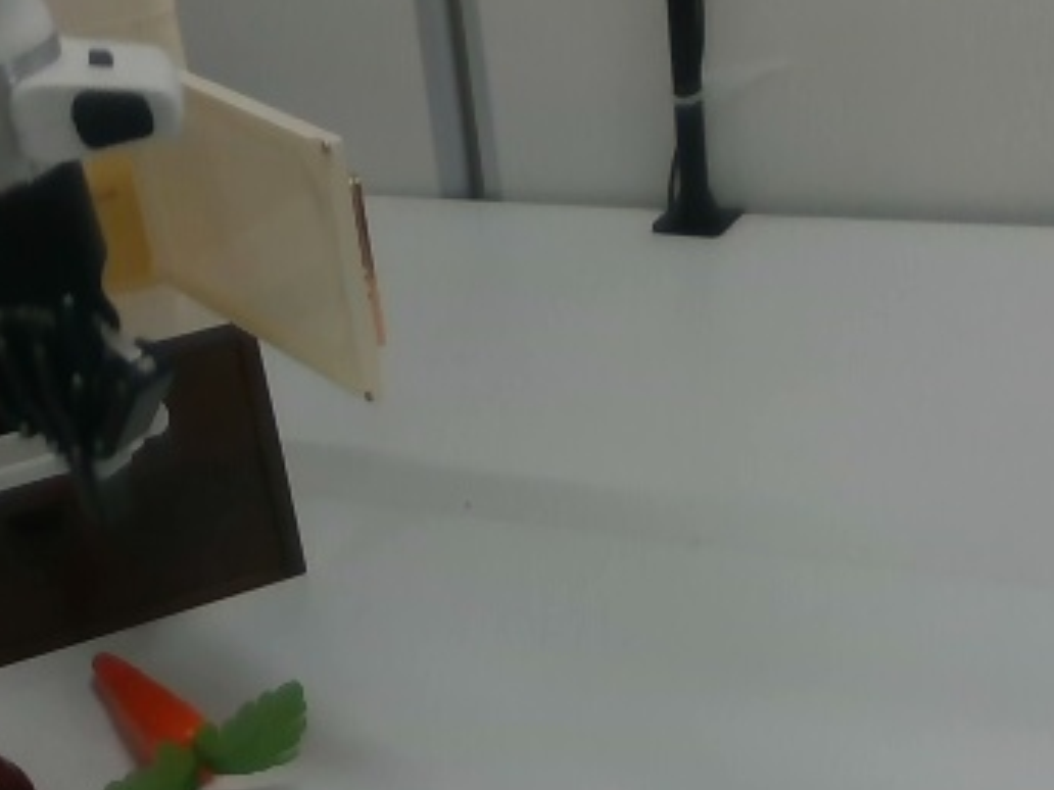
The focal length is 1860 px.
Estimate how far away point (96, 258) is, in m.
0.815
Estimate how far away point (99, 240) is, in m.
0.818
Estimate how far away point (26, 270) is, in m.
0.793
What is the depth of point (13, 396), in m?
0.879
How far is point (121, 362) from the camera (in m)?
0.822
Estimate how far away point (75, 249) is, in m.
0.802
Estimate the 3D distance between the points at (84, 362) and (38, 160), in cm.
9.6
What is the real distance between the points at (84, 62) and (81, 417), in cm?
16.2
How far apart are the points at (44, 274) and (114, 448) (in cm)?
9.0
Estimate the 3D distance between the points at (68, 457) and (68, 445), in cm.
0.8
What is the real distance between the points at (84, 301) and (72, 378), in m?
0.042
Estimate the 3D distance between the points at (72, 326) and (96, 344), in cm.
1.3
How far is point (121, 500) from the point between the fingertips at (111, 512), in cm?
1.7
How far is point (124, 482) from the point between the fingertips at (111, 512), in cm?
2.3
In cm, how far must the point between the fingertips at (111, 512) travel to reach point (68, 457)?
3.7
